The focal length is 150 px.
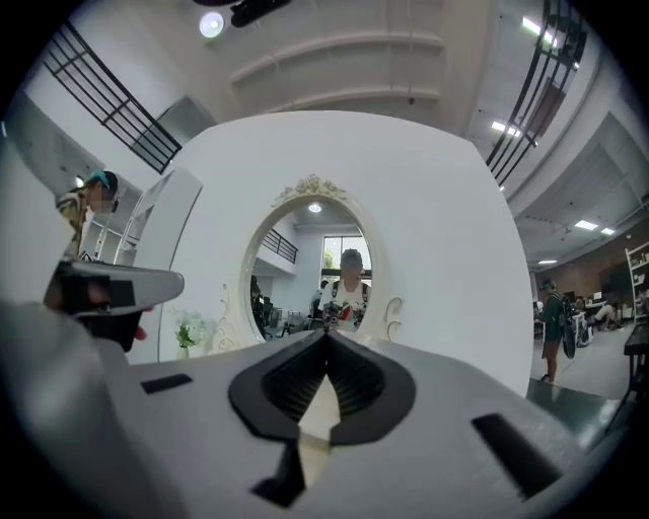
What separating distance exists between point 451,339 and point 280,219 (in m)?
0.73

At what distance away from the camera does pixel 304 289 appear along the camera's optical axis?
0.52 m

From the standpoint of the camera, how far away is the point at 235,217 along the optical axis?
0.67 meters

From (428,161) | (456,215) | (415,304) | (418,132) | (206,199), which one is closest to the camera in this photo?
(415,304)

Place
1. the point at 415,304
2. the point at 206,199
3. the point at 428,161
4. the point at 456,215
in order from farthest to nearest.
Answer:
the point at 206,199
the point at 428,161
the point at 456,215
the point at 415,304

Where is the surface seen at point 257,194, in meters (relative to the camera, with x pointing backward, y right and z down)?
(-0.685, -0.342, -0.295)

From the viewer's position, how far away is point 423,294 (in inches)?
15.18

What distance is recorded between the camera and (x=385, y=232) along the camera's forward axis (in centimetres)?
47.0

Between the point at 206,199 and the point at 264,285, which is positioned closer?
the point at 264,285

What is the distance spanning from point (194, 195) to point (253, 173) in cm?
57.4

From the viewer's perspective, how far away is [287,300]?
51.9cm

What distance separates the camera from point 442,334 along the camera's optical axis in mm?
338

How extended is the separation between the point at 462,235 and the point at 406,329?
37.1cm

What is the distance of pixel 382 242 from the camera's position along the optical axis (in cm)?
42.8

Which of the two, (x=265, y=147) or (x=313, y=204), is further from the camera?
(x=265, y=147)

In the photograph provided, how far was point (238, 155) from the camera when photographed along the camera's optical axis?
920 millimetres

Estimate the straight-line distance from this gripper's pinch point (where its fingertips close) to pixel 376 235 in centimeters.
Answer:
38.3

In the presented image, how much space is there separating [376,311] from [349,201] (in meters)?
0.36

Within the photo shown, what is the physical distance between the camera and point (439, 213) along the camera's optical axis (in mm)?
458

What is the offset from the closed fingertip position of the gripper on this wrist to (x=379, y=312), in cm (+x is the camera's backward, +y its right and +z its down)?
(-26.3, 14.5, 10.0)

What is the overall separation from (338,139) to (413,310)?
86.6 cm

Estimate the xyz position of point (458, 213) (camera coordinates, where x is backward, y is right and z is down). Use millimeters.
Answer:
(-444, 484, -148)

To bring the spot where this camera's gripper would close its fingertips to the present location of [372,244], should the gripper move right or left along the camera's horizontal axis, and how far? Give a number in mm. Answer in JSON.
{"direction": "right", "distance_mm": 142}

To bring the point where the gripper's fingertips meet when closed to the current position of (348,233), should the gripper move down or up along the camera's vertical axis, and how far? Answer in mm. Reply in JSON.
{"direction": "up", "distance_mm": 124}

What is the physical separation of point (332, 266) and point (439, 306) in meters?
0.36

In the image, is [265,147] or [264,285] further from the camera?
[265,147]

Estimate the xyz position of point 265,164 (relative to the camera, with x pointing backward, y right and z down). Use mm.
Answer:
(-766, -351, -512)
